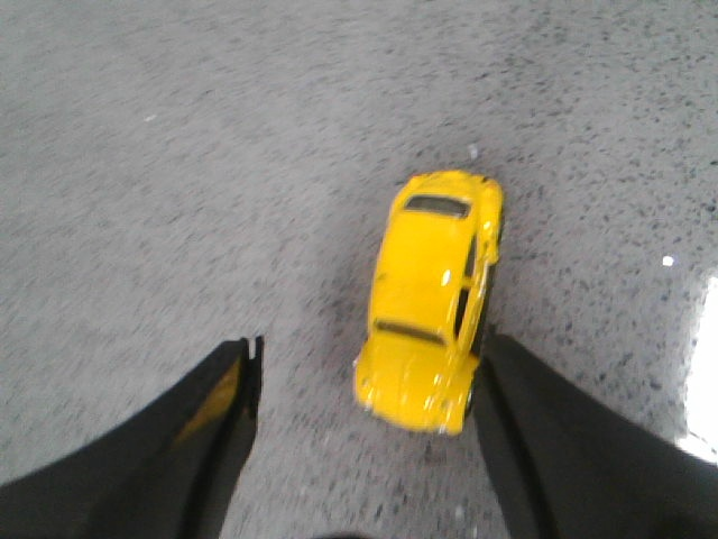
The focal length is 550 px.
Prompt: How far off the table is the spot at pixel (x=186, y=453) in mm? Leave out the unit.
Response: 167

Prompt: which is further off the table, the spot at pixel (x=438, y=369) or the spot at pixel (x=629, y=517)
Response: spot at pixel (x=629, y=517)

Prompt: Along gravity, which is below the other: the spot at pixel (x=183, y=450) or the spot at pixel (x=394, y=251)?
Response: spot at pixel (x=394, y=251)

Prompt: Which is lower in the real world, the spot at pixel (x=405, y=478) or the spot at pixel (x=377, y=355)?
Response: spot at pixel (x=405, y=478)

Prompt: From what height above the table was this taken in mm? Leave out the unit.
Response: 238

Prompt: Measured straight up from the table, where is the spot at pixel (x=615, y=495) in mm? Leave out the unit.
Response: 162

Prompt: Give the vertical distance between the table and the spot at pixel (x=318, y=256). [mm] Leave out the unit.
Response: 0

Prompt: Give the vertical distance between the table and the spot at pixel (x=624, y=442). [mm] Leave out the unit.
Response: 152

